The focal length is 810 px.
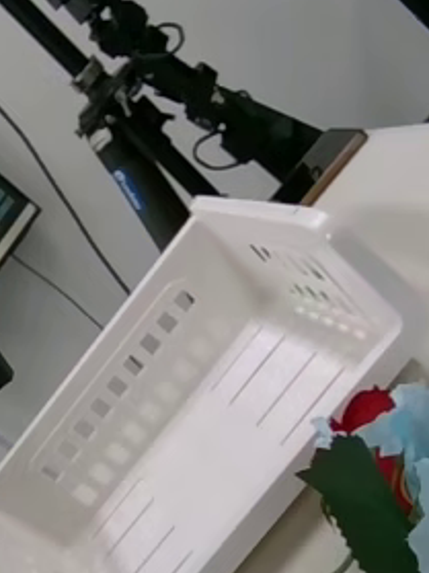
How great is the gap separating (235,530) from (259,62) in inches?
82.67

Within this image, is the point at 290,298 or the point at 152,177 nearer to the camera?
the point at 290,298

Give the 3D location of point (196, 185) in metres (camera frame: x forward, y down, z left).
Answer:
(1.132, -0.133, 0.028)

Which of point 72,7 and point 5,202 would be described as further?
point 5,202

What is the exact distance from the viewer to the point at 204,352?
760mm

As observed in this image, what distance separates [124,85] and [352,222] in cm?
41.5

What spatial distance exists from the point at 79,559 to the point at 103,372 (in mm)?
174

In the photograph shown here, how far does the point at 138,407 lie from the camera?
0.75 meters

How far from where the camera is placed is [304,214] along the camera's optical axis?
21.73 inches

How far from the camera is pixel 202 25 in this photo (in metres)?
2.37

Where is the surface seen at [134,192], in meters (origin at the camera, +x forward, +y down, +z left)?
(1.061, -0.119, 0.104)

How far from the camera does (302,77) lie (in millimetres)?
2511

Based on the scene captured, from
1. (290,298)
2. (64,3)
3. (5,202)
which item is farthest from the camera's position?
(5,202)

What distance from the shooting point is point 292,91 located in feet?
8.22

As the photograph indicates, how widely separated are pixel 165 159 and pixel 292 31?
58.92 inches

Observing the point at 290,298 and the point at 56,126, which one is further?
the point at 56,126

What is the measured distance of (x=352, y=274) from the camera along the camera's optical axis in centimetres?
53.6

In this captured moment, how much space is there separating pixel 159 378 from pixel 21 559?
20.8 cm

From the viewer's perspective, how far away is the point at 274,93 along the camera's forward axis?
8.163ft

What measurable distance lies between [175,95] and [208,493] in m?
0.54

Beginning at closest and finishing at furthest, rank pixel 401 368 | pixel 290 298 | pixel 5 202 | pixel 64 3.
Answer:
1. pixel 401 368
2. pixel 290 298
3. pixel 64 3
4. pixel 5 202

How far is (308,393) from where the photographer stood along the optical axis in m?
0.62

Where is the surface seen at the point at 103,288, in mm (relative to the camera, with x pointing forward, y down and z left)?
(2364, 7, 324)
